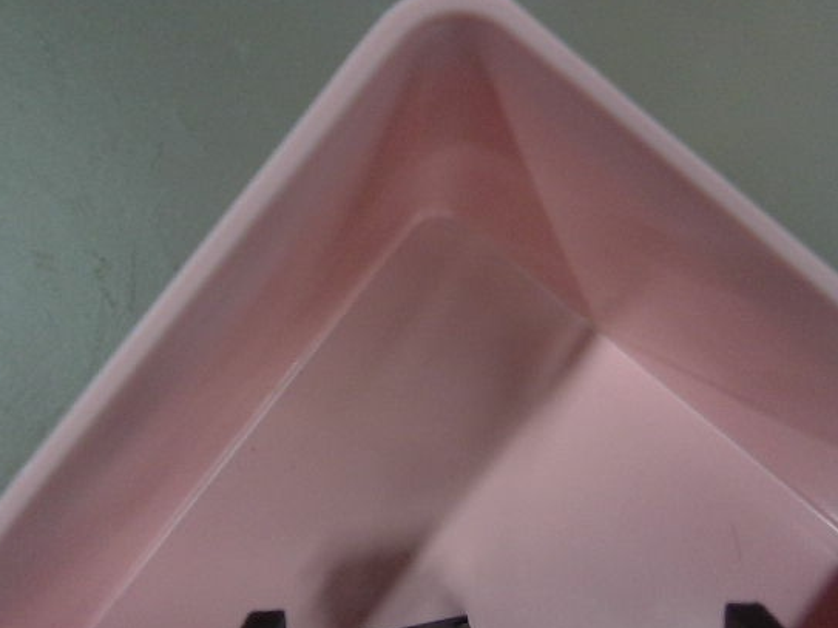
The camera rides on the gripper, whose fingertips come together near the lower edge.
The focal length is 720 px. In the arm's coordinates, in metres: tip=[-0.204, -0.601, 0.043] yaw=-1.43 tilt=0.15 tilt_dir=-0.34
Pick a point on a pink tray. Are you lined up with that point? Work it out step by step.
Pink tray: at (491, 363)
Going straight down, the gripper lands at: (481, 578)
Gap right in the picture ≈ 0.003 m
Gap up in the picture ≈ 0.059 m
Picture right, in the arm's axes = (cos(yaw), sin(yaw)) = (cos(-1.43), sin(-1.43)) = (0.140, -0.990)
Picture up, in the arm's axes = (-sin(yaw), cos(yaw)) = (0.990, 0.140)
Move = gap right × picture right + gap up × picture up = 0.003 × (0.140, -0.990) + 0.059 × (0.990, 0.140) = (0.059, 0.005) m
Target = tip + move = (-0.204, -0.601) + (0.059, 0.005) = (-0.145, -0.596) m
Distance to move = √(0.059² + 0.005²) = 0.059 m
Lined up (within 0.02 m)? 0.059 ≥ 0.02, so no
